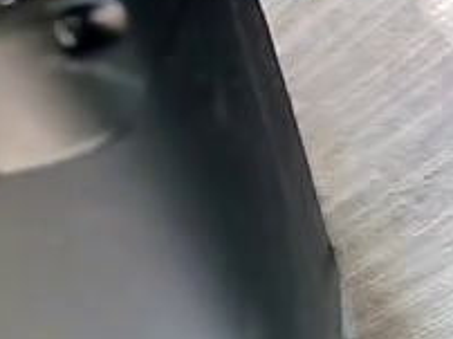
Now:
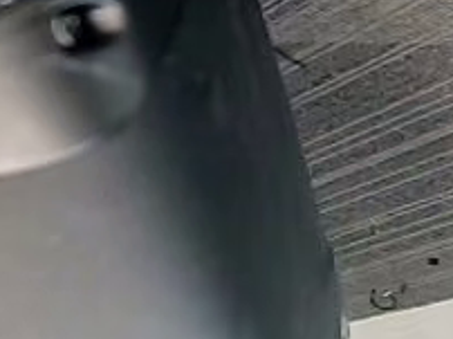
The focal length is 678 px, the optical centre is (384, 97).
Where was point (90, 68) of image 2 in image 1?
on the gripper
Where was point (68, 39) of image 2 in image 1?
on the gripper
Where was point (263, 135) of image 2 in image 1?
on the gripper
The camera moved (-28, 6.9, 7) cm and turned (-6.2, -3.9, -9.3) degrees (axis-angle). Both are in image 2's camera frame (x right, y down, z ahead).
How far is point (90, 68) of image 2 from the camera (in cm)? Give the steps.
In image 1: it moves with the camera, so can't triangulate
Estimated depth ≈ 4.8 cm
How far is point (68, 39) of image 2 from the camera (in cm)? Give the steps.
In image 1: it moves with the camera, so can't triangulate
Estimated depth ≈ 4.7 cm
